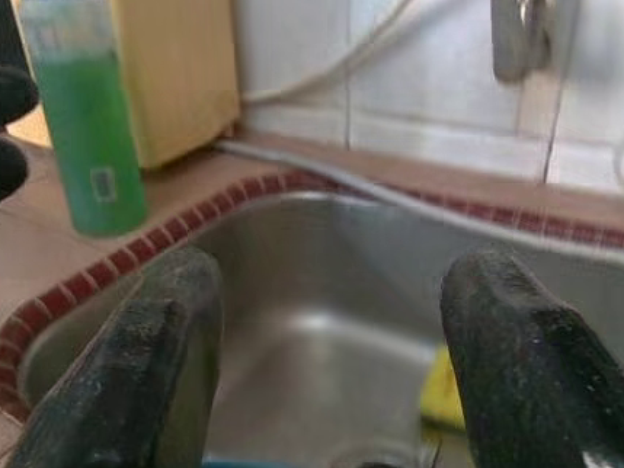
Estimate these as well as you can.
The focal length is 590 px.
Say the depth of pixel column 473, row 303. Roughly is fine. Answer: 9 centimeters
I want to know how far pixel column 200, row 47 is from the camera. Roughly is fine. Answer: 54 centimeters
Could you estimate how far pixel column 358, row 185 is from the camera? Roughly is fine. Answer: 52 centimeters
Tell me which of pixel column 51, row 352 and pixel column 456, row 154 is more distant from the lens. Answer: pixel column 456, row 154
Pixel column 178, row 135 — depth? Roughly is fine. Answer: 53 centimeters
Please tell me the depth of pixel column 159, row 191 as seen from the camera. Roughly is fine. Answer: 52 centimeters
